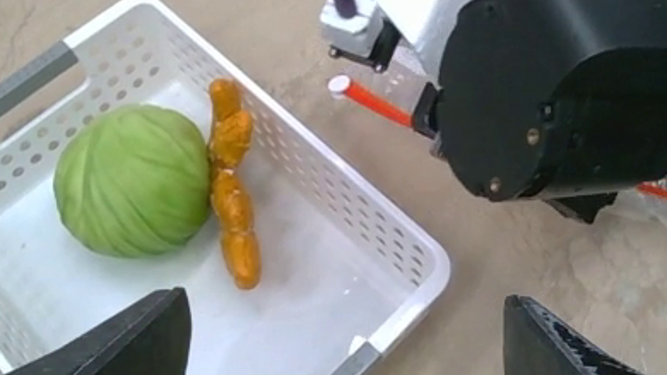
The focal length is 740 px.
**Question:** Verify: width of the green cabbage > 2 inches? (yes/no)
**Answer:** Yes.

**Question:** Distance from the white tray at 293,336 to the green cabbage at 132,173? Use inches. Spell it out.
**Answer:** Five inches.

